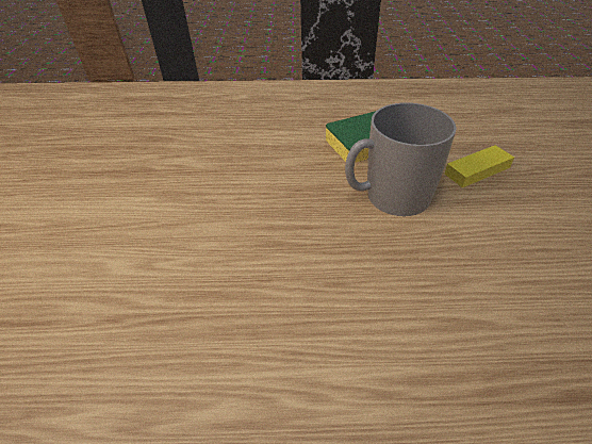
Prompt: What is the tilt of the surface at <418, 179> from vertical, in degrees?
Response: 3

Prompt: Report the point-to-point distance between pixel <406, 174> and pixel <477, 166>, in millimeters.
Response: 145

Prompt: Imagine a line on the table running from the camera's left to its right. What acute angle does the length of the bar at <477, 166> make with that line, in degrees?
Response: 27

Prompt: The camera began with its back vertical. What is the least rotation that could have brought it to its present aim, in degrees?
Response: 44

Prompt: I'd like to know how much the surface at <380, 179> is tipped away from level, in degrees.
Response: 87

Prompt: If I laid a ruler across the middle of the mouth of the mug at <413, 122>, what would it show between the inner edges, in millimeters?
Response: 84

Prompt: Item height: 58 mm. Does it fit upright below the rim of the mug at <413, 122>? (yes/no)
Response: yes

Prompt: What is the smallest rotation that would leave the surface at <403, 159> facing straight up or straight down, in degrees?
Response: 89

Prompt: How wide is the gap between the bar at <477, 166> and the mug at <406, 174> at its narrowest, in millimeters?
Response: 38

